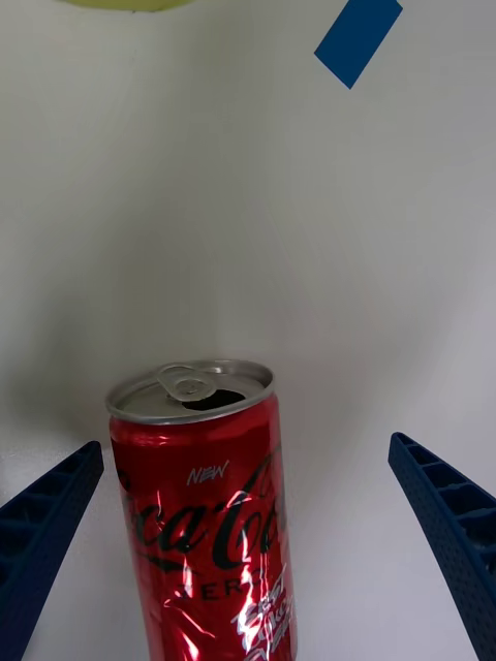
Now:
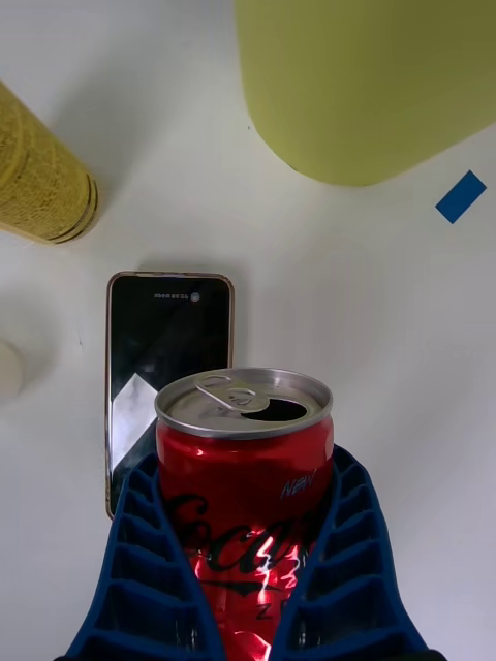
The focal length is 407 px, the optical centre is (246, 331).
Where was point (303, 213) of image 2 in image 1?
[29, 79]
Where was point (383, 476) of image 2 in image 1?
[298, 548]
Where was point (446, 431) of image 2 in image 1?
[384, 449]
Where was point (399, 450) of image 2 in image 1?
[316, 502]
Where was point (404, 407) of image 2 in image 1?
[314, 432]
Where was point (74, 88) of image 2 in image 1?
out of view
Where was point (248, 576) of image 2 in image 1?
moved
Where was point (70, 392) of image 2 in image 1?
out of view
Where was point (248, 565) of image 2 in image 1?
moved
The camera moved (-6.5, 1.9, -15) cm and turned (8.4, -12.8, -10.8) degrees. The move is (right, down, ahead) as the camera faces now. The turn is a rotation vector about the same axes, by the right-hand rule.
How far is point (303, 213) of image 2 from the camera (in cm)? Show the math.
Match in image 1: (29, 79)
Lens distortion: small
With the camera's turn undone = (29, 79) rotated by (-8.4, 12.8, 10.8) degrees = (183, 147)
Shift in x = 183 - 303 = -120 px
Pixels from centre = 183 - 246 = -63 px
Depth = (focal length * move right - pixels from centre * move ahead) / shift = (407 * (-6.5) - (-63) * (-15)) / (-120) = (-2645.5 - 945) / (-120) = -3590.5 / (-120) = 29.9 cm
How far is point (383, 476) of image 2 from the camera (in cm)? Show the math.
Match in image 1: (298, 548)
Lens distortion: small
With the camera's turn undone = (298, 548) rotated by (-8.4, 12.8, 10.8) degrees = (349, 661)
Shift in y = 661 - 476 = 185 px
Pixels from centre = 661 - 331 = 330 px
Depth = (focal length * move down - pixels from centre * move ahead) / shift = (407 * 1.9 - 330 * (-15)) / 185 = (773.3 - (-4950)) / 185 = 5723.3 / 185 = 30.9 cm
